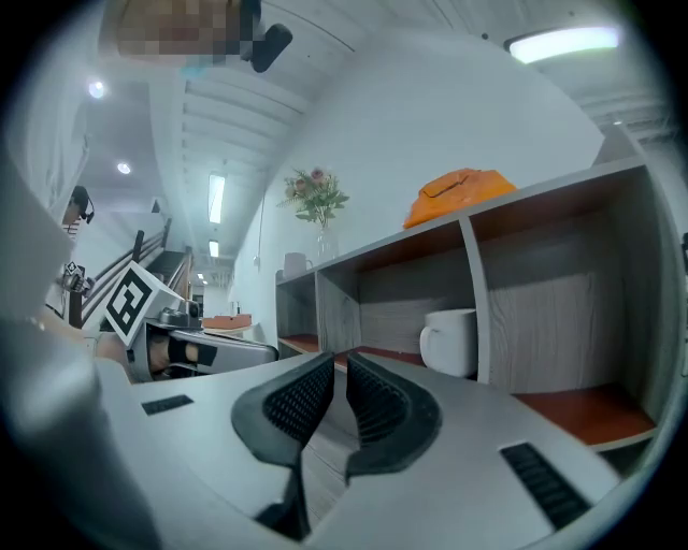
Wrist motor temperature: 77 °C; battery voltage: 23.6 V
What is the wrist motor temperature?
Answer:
77 °C
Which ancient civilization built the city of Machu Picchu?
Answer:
The Inca
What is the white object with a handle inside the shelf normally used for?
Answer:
Holding drinks
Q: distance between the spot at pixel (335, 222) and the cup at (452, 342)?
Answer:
Somewhere around 49.6 cm.
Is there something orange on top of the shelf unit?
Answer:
Yes, there is
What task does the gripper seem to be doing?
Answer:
Reaching toward items on a shelf
